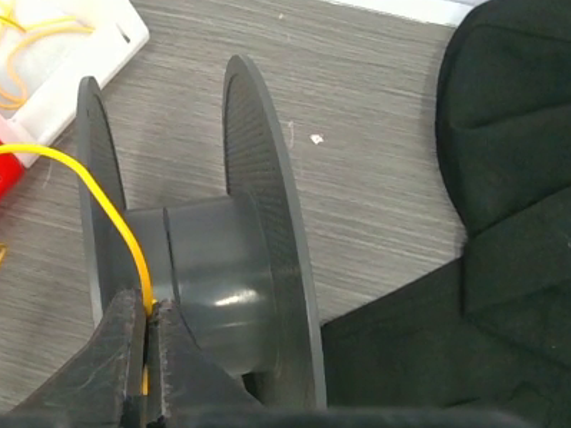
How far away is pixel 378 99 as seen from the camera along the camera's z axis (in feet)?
1.438

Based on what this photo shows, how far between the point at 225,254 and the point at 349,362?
0.534ft

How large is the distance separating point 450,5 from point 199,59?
0.594 feet

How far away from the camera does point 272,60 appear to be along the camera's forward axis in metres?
0.438

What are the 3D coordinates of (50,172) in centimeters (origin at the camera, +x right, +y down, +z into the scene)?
(-15.5, -2.8, 39.0)

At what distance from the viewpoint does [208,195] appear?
0.401 m

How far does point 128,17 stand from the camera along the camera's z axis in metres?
0.386

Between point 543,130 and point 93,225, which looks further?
point 543,130

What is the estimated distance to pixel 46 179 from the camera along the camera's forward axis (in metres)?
0.389

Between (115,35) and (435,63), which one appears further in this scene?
(435,63)

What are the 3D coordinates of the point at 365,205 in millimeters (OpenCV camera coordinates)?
(49, -5, 413)

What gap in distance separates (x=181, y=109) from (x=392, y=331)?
19.7 centimetres

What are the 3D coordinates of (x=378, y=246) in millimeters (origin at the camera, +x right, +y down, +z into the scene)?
(56, 21, 405)

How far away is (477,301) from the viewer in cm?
38.7

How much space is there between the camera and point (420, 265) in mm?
405

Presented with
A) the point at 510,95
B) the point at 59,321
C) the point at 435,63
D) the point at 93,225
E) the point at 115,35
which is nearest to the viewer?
the point at 93,225

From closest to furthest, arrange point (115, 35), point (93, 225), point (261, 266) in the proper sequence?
1. point (93, 225)
2. point (261, 266)
3. point (115, 35)

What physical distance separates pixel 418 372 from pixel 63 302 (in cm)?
21.6

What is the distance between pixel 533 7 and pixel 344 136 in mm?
135

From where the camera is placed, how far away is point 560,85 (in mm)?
412

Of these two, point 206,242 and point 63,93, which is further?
point 63,93

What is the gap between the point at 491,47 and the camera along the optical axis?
420mm

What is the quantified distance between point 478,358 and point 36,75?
0.334m
